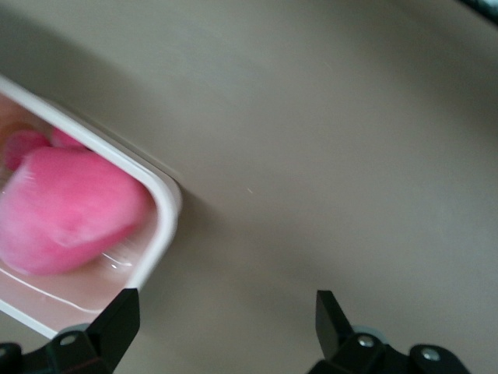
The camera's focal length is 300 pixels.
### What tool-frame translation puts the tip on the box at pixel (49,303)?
left 25.9 cm, down 12.2 cm and forward 22.8 cm

